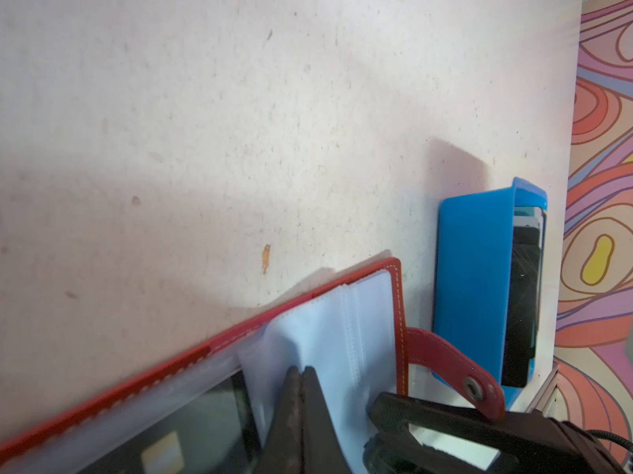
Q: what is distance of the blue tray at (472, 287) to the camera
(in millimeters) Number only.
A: 160
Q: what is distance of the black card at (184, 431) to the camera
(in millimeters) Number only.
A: 76
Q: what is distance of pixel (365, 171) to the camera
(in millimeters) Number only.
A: 127
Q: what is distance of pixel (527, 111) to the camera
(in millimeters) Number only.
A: 318
